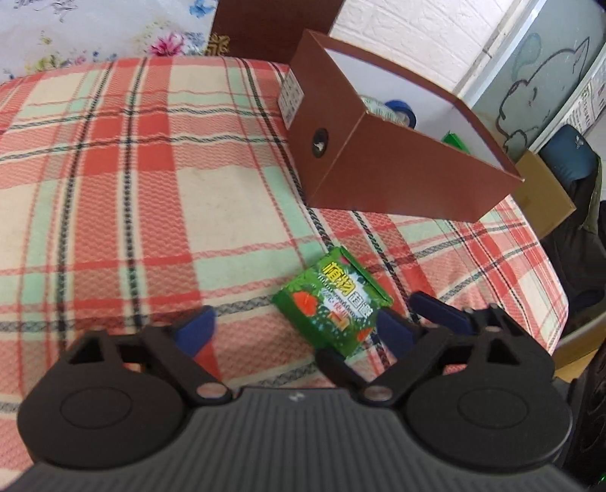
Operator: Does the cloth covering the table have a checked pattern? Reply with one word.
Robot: Yes
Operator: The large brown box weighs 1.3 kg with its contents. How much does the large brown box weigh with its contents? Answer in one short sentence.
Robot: The large brown box weighs 1.3 kg with its contents.
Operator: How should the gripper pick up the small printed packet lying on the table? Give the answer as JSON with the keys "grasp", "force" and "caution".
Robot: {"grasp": "close the fingers on two opposite sides of the packet", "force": "gentle", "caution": "avoid crushing the packet or catching the tablecloth"}
Operator: farther from camera: the open brown box at pixel <398, 166> than the spot at pixel <345, 314>? (yes/no)
Robot: yes
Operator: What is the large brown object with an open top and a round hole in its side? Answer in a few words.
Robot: An open brown box
